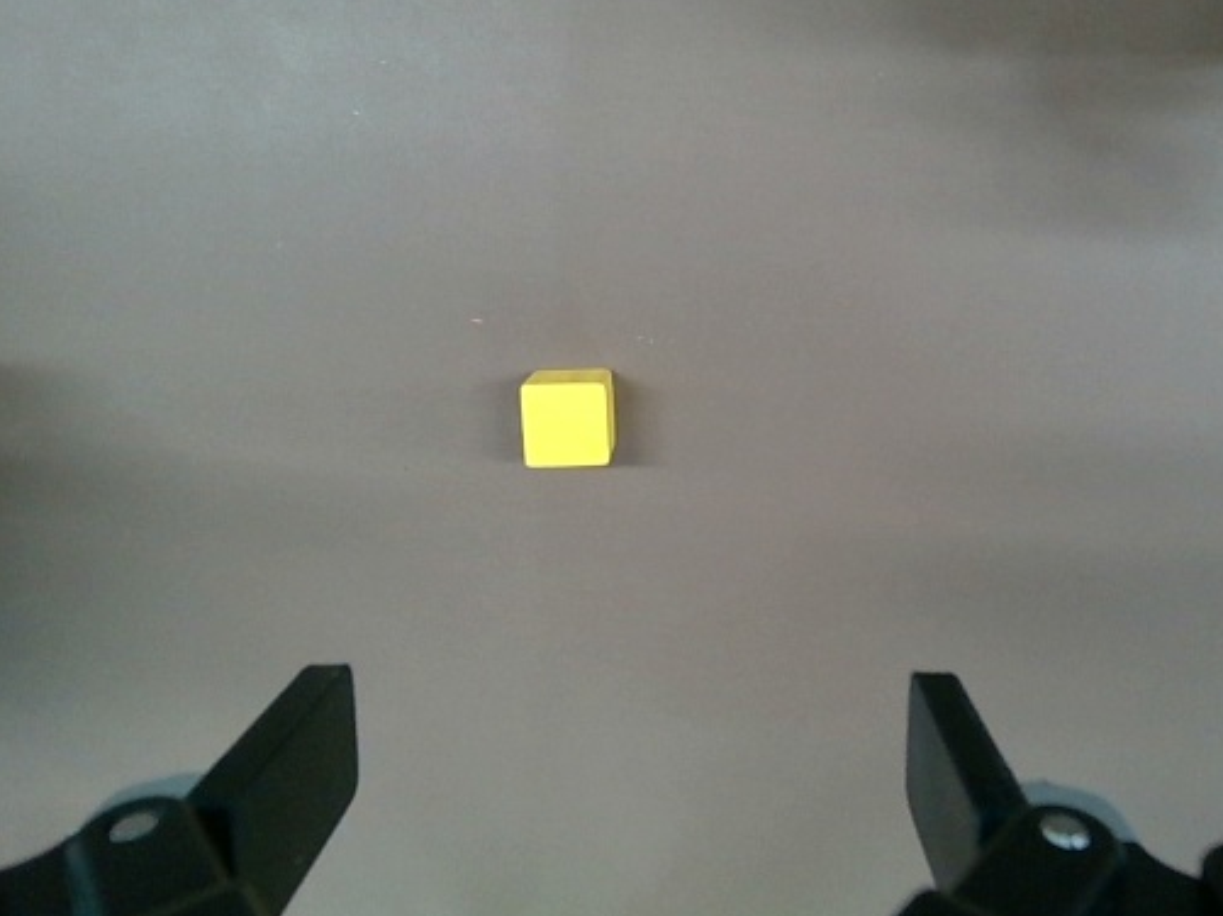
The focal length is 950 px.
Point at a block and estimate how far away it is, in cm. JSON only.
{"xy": [563, 403], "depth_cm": 53.7}
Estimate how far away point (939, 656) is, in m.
0.614
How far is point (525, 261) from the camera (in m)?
0.582
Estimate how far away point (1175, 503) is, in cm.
59.3
